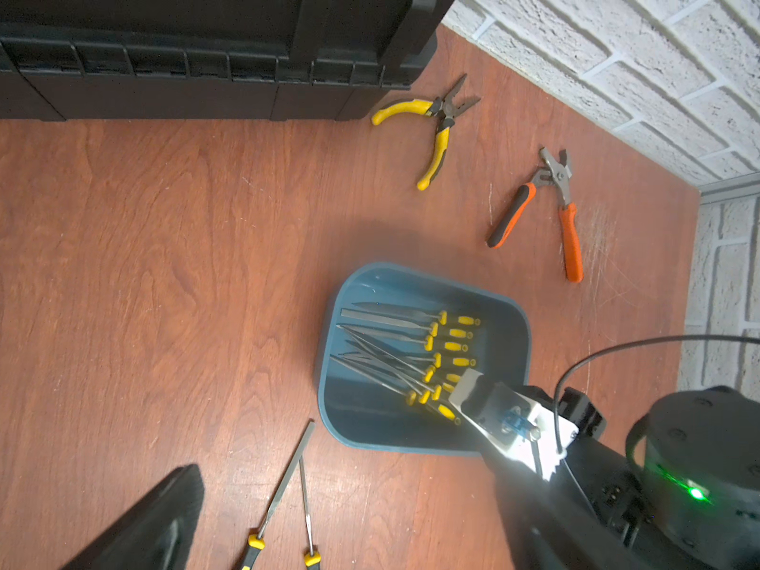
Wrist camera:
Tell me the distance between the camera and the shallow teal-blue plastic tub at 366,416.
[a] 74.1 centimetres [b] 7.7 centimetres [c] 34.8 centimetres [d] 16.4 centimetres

[c] 34.8 centimetres

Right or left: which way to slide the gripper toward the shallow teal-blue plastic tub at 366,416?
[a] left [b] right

[b] right

